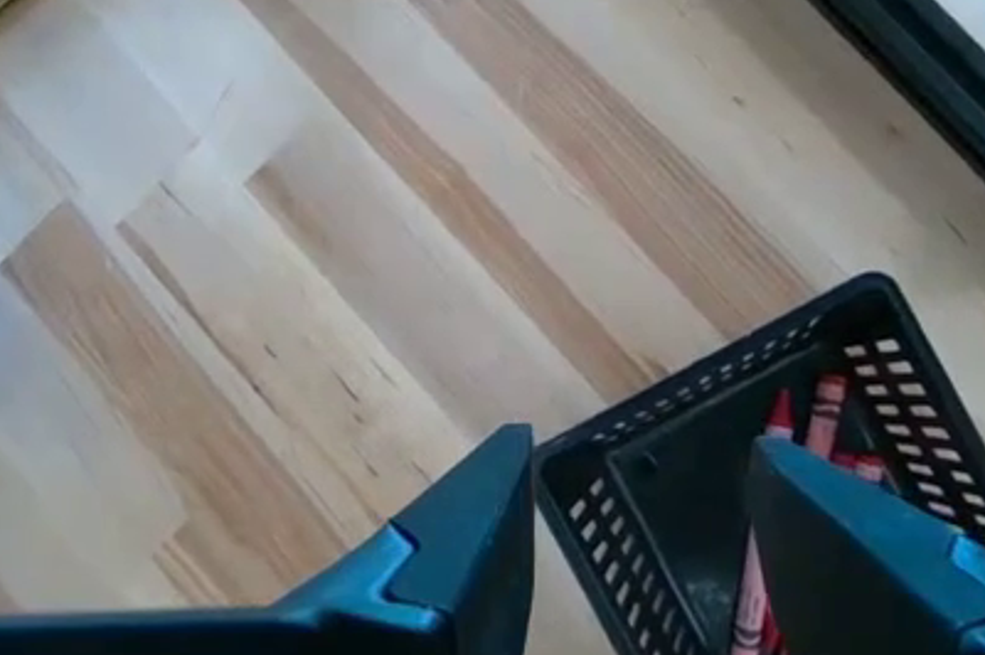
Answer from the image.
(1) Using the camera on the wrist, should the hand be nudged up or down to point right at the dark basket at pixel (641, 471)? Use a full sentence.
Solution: For the jaws to point directly at the dark basket at pixel (641, 471), the camera frame direction is down.
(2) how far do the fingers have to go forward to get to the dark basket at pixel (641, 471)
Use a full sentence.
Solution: The approach-axis offset between the TCP and the dark basket at pixel (641, 471) is 14.0 cm.
